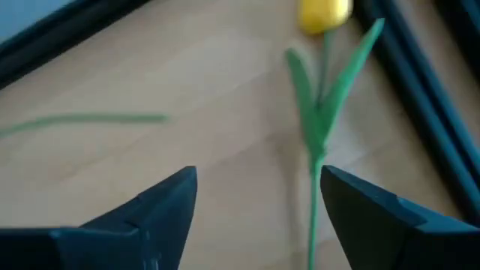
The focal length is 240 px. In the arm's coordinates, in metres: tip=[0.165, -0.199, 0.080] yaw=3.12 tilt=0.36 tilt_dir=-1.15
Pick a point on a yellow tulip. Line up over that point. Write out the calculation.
Yellow tulip: at (323, 13)
Spot straight below the gripper: (269, 151)
Gap right in the picture ~ 0.041 m
Gap up in the picture ~ 0.108 m
Picture right, in the arm's axes = (cos(yaw), sin(yaw)) = (cos(3.12), sin(3.12)) = (-1.000, 0.022)
Picture up, in the arm's axes = (-sin(yaw), cos(yaw)) = (-0.022, -1.000)
Move = gap right * picture right + gap up * picture up = 0.041 * (-1.000, 0.022) + 0.108 * (-0.022, -1.000) = (-0.043, -0.107) m
Target = tip + move = (0.165, -0.199) + (-0.043, -0.107) = (0.122, -0.306) m
Distance to move = sqrt((-0.043)**2 + (-0.107)**2) = 0.115 m
Already lined up (within 0.02 m)? 0.115 >= 0.02, so no
